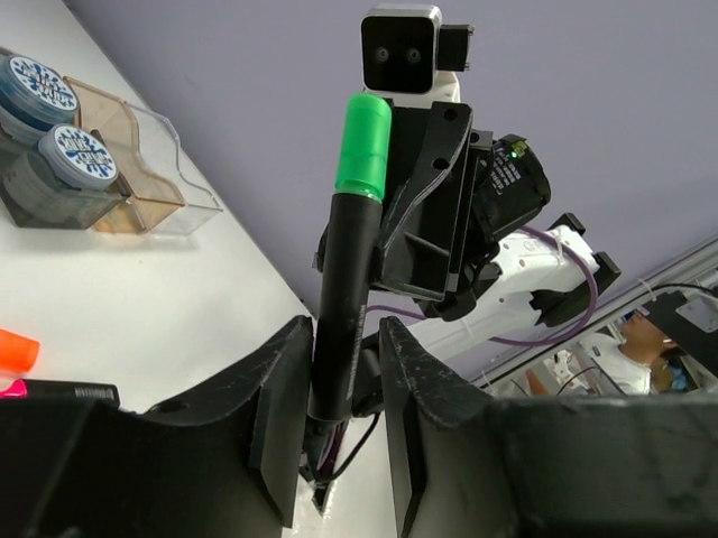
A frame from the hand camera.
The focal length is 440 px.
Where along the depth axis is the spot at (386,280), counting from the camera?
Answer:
6.2 in.
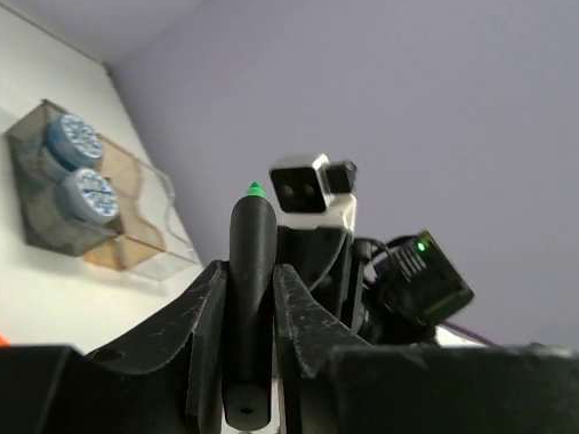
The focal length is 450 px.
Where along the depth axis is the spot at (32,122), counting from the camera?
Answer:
18.8 in.
